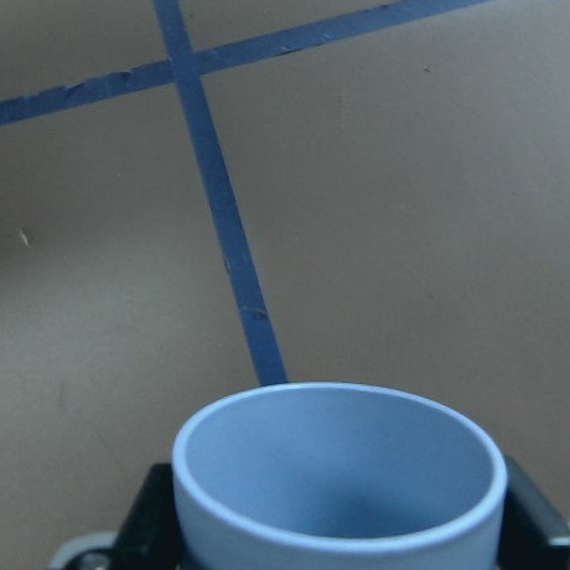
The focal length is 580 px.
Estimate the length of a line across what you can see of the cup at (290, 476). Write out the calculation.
True span ≈ 7.9 cm
Edges: (174, 476), (506, 476)
Span in pixels = 506 − 174 = 332 px
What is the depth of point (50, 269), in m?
0.219
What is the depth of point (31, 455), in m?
0.207
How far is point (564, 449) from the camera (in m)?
0.207
